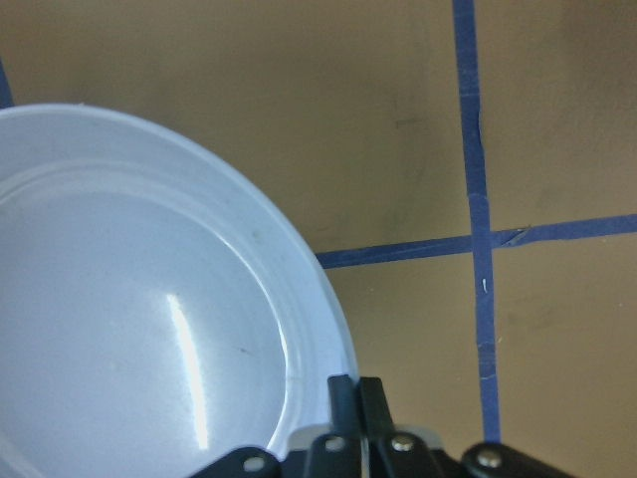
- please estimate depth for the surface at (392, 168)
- 23.8cm
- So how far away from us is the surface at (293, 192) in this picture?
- 24.7cm
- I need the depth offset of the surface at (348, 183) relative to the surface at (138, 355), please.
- 4.0cm
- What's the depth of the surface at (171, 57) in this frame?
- 23.3cm
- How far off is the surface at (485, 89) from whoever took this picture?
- 22.4cm
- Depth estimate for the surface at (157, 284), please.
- 19.3cm
